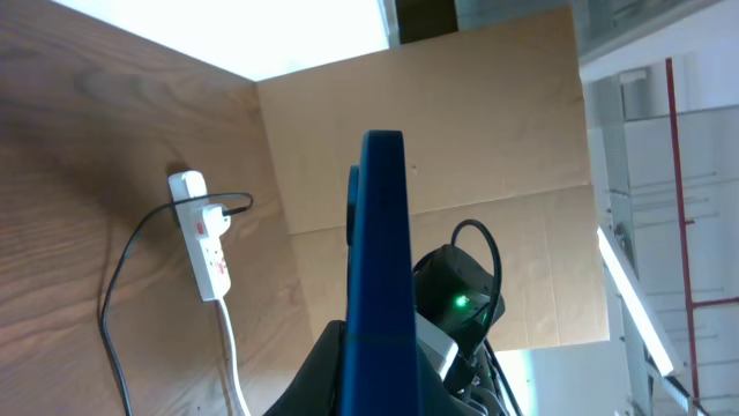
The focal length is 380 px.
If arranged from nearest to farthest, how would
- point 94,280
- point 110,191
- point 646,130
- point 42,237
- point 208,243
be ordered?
point 42,237 < point 94,280 < point 110,191 < point 208,243 < point 646,130

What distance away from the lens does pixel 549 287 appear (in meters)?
0.941

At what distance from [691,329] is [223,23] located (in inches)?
151.86

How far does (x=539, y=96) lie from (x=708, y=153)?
2774 mm

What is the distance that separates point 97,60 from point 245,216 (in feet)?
1.264

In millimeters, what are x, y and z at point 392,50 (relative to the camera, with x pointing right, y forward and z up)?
(45, 880, 371)

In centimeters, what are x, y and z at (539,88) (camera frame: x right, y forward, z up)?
(38.0, 85.0, 27.3)

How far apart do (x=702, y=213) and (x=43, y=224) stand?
3703 mm

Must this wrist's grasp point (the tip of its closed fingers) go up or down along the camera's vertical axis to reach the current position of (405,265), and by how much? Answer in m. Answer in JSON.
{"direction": "up", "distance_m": 0.022}

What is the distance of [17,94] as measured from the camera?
36.2 cm

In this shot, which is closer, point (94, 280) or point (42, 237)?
point (42, 237)

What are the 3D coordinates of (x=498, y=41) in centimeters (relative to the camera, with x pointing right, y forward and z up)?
(28.3, 84.2, 37.7)

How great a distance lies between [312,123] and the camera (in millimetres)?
945

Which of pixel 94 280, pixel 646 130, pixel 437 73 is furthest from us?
pixel 646 130

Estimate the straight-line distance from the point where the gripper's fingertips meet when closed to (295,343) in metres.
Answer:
0.904

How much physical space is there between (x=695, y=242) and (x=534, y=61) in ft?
9.700

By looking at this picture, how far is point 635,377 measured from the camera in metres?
3.372

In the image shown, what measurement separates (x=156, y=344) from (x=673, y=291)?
11.948ft

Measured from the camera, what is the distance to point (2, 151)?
1.116ft

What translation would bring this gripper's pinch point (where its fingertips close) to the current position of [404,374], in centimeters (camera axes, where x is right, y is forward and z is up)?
(0.7, -3.0, 0.4)

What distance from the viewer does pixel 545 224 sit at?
91.2 cm

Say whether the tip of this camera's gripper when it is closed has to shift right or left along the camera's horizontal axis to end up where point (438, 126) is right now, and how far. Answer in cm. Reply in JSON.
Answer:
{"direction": "right", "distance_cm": 15.8}

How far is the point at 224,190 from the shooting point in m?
0.724

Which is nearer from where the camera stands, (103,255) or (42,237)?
(42,237)

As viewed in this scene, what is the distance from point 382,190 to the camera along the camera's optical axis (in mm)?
91

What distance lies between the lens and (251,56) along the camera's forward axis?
29.73 inches

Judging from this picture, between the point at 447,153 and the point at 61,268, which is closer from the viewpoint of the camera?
the point at 61,268
